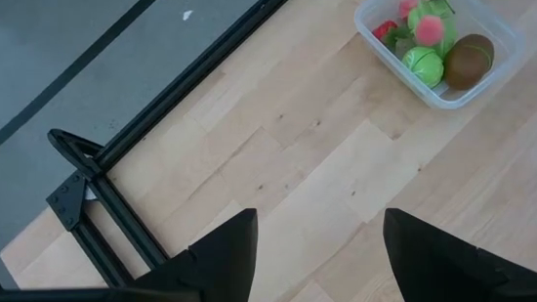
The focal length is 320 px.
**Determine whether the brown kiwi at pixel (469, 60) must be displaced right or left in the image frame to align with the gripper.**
Left

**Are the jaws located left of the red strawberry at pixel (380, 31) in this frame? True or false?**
True

